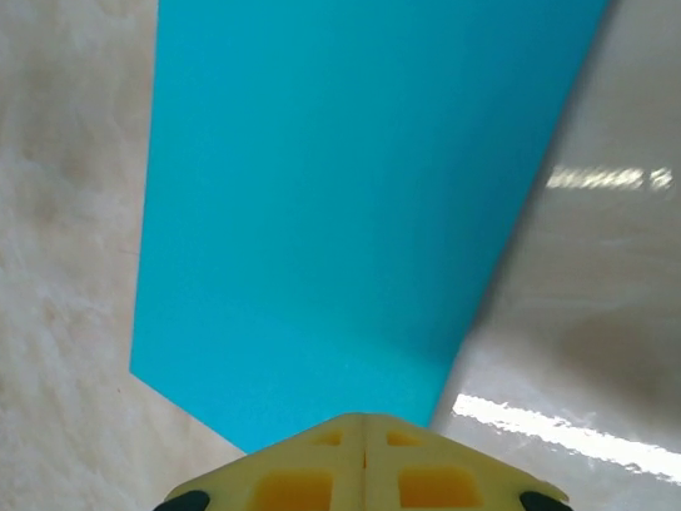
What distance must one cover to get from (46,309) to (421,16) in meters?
0.235

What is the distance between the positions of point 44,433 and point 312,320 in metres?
0.233

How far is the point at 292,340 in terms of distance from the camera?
0.493 feet

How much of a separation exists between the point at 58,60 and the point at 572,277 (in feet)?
0.683

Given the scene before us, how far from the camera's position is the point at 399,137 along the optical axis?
0.115m

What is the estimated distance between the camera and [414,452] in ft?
0.241

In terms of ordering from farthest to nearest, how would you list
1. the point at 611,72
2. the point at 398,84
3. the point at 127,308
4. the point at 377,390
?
the point at 127,308 > the point at 377,390 > the point at 398,84 > the point at 611,72

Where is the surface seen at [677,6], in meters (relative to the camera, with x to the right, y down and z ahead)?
(0.057, -0.042, 0.079)

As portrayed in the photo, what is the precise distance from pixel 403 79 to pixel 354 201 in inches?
1.26

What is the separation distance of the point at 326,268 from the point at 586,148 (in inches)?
2.85

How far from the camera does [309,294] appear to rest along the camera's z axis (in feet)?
0.467

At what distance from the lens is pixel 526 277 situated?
10.3 cm

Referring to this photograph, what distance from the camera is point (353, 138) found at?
4.85 inches

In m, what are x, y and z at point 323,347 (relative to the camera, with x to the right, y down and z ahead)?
(-0.005, 0.027, 0.143)

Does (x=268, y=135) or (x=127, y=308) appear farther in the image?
(x=127, y=308)

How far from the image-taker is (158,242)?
0.600ft

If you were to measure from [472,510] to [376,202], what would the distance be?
7.8 cm

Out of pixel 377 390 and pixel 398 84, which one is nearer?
pixel 398 84

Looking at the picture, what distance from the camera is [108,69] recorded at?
181mm

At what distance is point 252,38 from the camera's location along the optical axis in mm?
137

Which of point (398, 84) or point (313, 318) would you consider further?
point (313, 318)

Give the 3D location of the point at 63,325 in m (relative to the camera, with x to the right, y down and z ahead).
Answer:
(-0.135, 0.034, 0.245)

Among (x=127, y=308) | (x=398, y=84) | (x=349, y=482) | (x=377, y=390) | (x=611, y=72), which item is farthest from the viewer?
(x=127, y=308)
